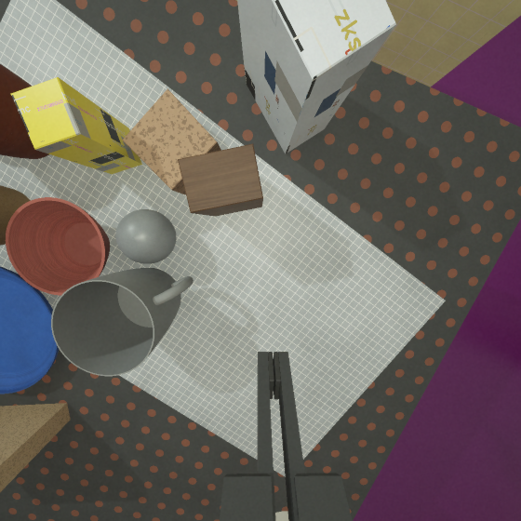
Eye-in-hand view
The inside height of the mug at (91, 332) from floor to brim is 8.8 centimetres.
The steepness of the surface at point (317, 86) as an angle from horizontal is 90 deg.
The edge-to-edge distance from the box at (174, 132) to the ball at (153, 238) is 3.1 centimetres.
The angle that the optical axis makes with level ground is 81 deg.
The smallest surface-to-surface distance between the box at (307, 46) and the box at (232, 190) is 4.2 centimetres.
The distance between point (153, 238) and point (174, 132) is 10.9 centimetres.
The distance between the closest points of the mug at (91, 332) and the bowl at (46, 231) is 0.5 centimetres.
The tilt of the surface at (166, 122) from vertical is 90 deg.
